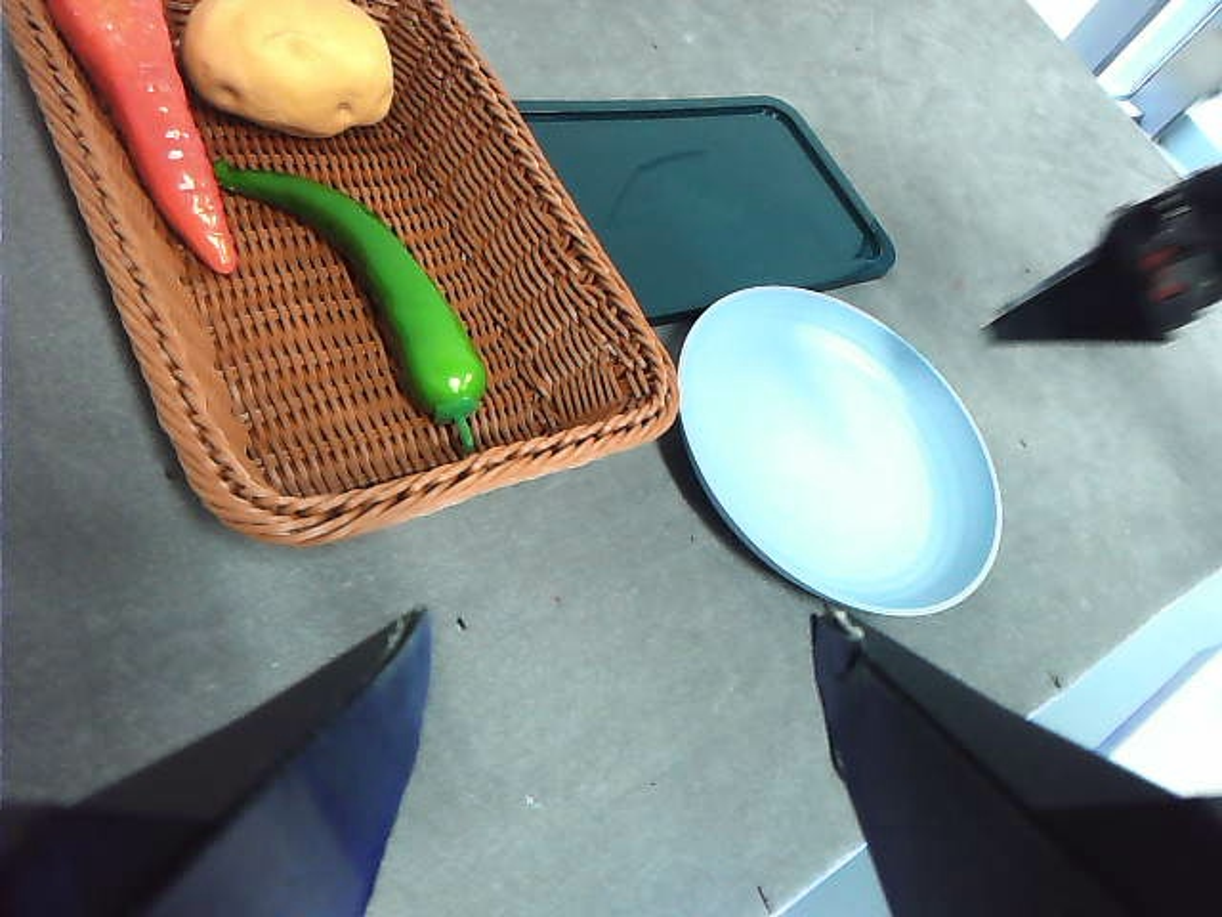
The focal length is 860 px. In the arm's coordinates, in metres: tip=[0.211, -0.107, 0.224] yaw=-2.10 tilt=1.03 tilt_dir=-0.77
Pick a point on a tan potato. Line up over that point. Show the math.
Tan potato: pixel (298, 67)
Going straight down, the gripper lands at: (393, 906)
Error right in the picture: about -0.099 m
Error up in the picture: about 0.312 m
Picture right, in the arm's axes = (cos(yaw), sin(yaw)) = (cos(-2.10), sin(-2.10)) = (-0.505, -0.863)
Picture up, in the arm's axes = (-sin(yaw), cos(yaw)) = (0.863, -0.505)
Move = error right * picture right + error up * picture up = -0.099 * (-0.505, -0.863) + 0.312 * (0.863, -0.505) = (0.319, -0.072) m
Target = tip + move = (0.211, -0.107) + (0.319, -0.072) = (0.530, -0.179) m
Distance to move = sqrt(0.319^2 + (-0.072)^2) = 0.327 m
Lined up before moving (within 0.02 m)? 0.327 >= 0.02, so no
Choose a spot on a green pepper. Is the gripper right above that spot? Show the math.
Green pepper: pixel (443, 367)
Going straight down, the gripper lands at: (393, 906)
Error right in the picture: about -0.016 m (measured in the arm's xy plane; from this camera angle, the point appears right of the landing spot)
Error up in the picture: about 0.188 m
Picture right, in the arm's axes = (cos(yaw), sin(yaw)) = (cos(-2.10), sin(-2.10)) = (-0.505, -0.863)
Picture up, in the arm's axes = (-sin(yaw), cos(yaw)) = (0.863, -0.505)
Move = error right * picture right + error up * picture up = -0.016 * (-0.505, -0.863) + 0.188 * (0.863, -0.505) = (0.170, -0.081) m
Target = tip + move = (0.211, -0.107) + (0.170, -0.081) = (0.381, -0.188) m
Distance to move = sqrt(0.170^2 + (-0.081)^2) = 0.188 m
Lined up (within 0.02 m)? 0.188 >= 0.02, so no
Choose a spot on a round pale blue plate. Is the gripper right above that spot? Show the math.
Round pale blue plate: pixel (837, 453)
Going straight down, the gripper lands at: (393, 906)
Error right in the picture: about 0.206 m
Error up in the picture: about 0.234 m
Picture right, in the arm's axes = (cos(yaw), sin(yaw)) = (cos(-2.10), sin(-2.10)) = (-0.505, -0.863)
Picture up, in the arm's axes = (-sin(yaw), cos(yaw)) = (0.863, -0.505)
Move = error right * picture right + error up * picture up = 0.206 * (-0.505, -0.863) + 0.234 * (0.863, -0.505) = (0.098, -0.296) m
Target = tip + move = (0.211, -0.107) + (0.098, -0.296) = (0.309, -0.403) m
Distance to move = sqrt(0.098^2 + (-0.296)^2) = 0.312 m
Lined up (within 0.02 m)? 0.312 >= 0.02, so no
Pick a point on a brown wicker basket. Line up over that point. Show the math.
Brown wicker basket: pixel (298, 438)
Going straight down, the gripper lands at: (393, 906)
Error right in the picture: about -0.064 m
Error up in the picture: about 0.159 m
Picture right, in the arm's axes = (cos(yaw), sin(yaw)) = (cos(-2.10), sin(-2.10)) = (-0.505, -0.863)
Picture up, in the arm's axes = (-sin(yaw), cos(yaw)) = (0.863, -0.505)
Move = error right * picture right + error up * picture up = -0.064 * (-0.505, -0.863) + 0.159 * (0.863, -0.505) = (0.170, -0.025) m
Target = tip + move = (0.211, -0.107) + (0.170, -0.025) = (0.381, -0.132) m
Distance to move = sqrt(0.170^2 + (-0.025)^2) = 0.172 m
Lined up before moving (within 0.02 m)? 0.172 >= 0.02, so no
